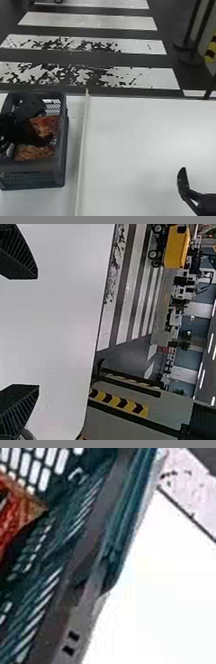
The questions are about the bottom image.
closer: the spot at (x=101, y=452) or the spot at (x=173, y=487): The spot at (x=101, y=452).
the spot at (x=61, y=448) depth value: 251 mm.
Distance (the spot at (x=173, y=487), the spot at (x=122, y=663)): 1529 mm.
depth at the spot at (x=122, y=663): 335 mm.
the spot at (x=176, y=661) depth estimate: 373 mm.
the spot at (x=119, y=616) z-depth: 351 mm.
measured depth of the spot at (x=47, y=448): 255 mm.
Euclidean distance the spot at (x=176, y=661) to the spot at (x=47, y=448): 235 mm.
